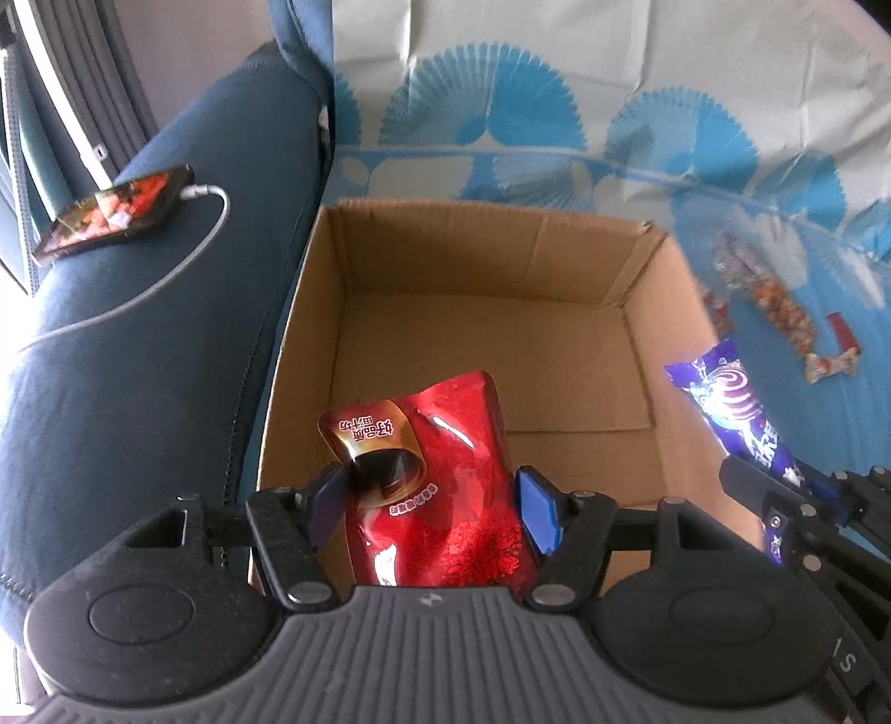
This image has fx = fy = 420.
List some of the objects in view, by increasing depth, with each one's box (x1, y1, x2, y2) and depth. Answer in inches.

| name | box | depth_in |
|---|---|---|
| blue sofa | [0, 0, 332, 644] | 7.3 |
| smartphone | [33, 165, 194, 266] | 9.2 |
| white charging cable | [15, 184, 231, 354] | 9.7 |
| cardboard box | [260, 200, 760, 542] | 14.5 |
| small red wrapped candy | [697, 280, 735, 338] | 16.2 |
| clear plastic snack packet | [716, 234, 862, 384] | 17.2 |

